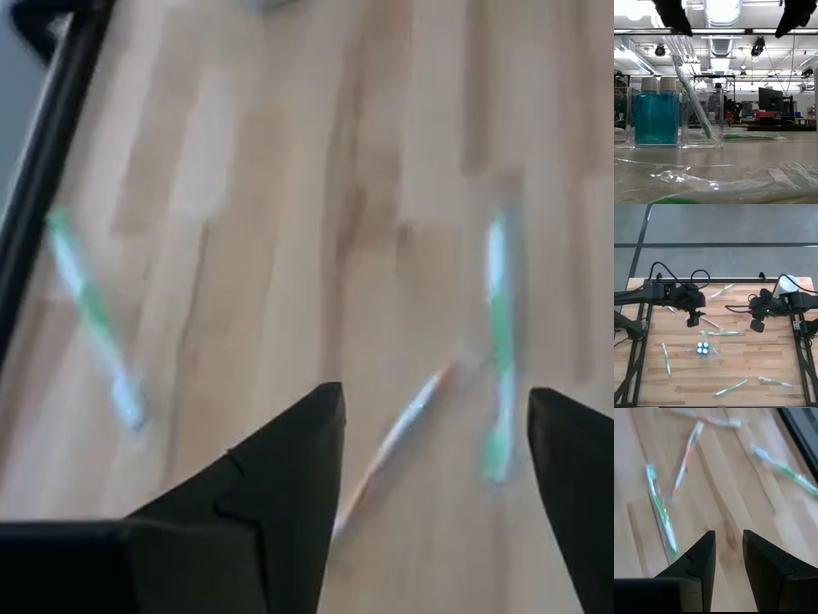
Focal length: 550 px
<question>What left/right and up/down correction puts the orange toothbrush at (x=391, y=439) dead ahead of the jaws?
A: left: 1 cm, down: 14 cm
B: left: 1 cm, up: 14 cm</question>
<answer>A</answer>
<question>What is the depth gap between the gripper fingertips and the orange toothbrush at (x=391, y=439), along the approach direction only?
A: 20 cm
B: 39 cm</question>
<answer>A</answer>
